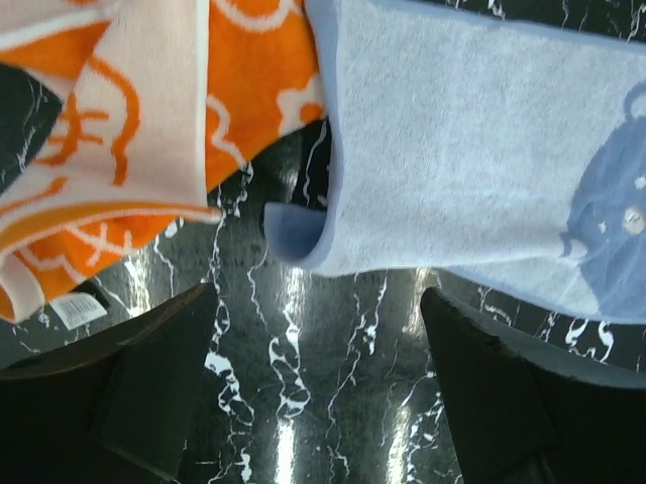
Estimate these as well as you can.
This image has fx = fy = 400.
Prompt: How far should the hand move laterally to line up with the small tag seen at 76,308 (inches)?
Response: left 6.5

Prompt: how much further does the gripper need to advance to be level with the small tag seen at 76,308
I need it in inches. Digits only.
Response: 2.2

